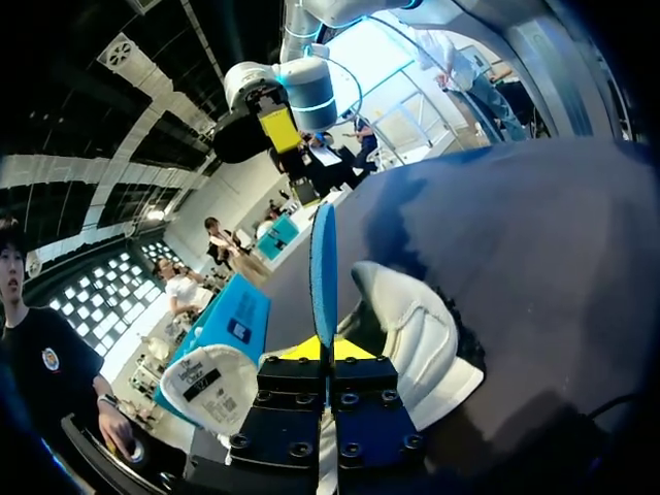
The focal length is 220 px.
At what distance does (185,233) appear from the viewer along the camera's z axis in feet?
22.491

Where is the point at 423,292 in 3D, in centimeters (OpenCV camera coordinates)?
(5.6, 2.3, 11.8)

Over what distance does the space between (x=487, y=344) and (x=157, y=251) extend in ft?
30.888

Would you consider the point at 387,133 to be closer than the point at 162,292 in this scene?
Yes

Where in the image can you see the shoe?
(418,330)

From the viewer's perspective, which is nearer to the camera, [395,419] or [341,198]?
[395,419]

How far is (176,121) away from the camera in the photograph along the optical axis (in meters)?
4.386

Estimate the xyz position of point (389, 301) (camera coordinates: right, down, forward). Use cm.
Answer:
(3.2, 2.6, 11.0)

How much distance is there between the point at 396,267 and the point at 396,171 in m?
0.494

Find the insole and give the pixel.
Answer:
[323,267]

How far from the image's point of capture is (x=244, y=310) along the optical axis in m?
0.497

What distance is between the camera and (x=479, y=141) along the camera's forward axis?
5.569 ft

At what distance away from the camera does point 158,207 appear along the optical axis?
6.427 meters

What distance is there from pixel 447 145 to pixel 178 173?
778.6 centimetres

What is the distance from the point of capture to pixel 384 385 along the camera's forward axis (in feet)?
0.237

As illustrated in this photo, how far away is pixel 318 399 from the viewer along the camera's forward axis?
7.1cm

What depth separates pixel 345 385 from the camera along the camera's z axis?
0.073 meters

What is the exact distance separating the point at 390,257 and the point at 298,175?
7.55 inches
